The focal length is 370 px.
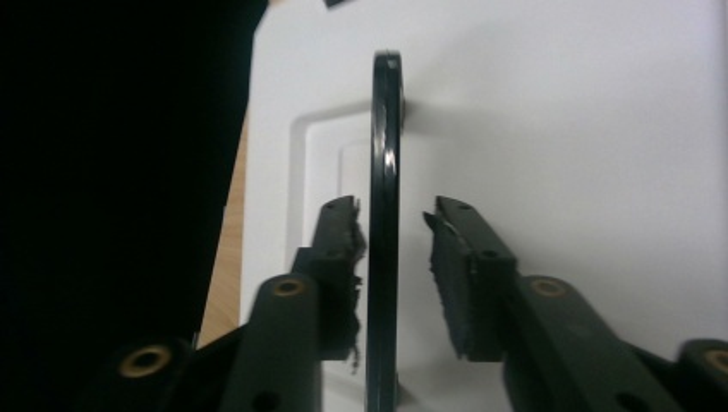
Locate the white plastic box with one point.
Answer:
[557, 129]

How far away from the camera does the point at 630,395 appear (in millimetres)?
49
